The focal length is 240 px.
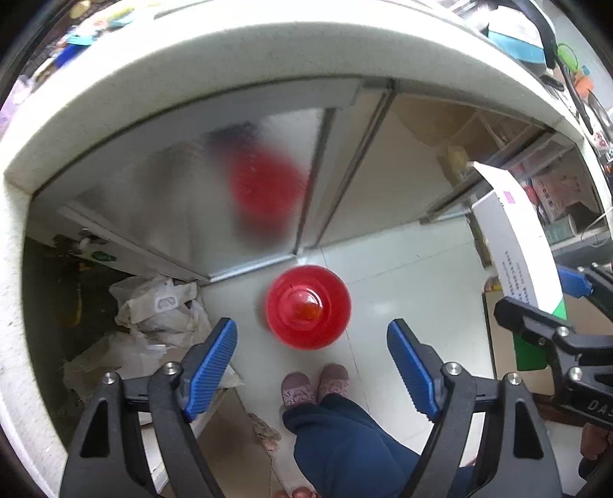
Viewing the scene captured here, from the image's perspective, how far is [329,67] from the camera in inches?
4.70

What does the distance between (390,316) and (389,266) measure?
0.196m

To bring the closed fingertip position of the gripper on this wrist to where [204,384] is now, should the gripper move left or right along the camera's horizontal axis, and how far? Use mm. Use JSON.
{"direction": "left", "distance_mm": 39}

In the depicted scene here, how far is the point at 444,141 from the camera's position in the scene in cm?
28.9

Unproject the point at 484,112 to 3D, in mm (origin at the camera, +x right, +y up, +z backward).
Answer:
(244, 205, -209)

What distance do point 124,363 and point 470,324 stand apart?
1.250 meters

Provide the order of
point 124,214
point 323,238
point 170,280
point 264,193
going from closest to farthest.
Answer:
point 124,214 → point 264,193 → point 170,280 → point 323,238

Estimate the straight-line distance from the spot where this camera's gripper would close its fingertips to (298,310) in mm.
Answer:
617

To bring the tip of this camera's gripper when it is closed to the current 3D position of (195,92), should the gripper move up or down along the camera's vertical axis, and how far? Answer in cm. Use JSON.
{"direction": "up", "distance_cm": 14.0}

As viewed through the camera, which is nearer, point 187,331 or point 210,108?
point 210,108

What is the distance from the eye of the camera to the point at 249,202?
1.065ft

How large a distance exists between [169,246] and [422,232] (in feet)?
3.069

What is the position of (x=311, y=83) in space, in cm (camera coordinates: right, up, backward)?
(0.1, 12.8, -13.5)

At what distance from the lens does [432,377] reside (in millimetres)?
65

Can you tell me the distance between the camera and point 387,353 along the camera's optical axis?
795 mm

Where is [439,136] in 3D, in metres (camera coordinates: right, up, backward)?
(0.192, 0.180, -0.273)

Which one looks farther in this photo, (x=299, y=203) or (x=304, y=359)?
(x=304, y=359)

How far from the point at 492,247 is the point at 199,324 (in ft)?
2.296

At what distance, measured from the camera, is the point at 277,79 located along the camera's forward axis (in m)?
0.123

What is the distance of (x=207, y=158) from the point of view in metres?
0.192

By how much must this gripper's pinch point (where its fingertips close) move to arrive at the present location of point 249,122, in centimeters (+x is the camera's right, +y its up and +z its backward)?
(-5.1, 14.9, -3.7)

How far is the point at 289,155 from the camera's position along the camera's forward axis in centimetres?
24.0

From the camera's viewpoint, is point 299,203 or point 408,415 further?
point 408,415

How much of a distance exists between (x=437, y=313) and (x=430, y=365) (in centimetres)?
94.7

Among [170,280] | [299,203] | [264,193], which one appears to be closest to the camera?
[264,193]

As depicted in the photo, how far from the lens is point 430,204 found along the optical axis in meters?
0.724

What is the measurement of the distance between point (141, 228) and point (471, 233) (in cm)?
127.6
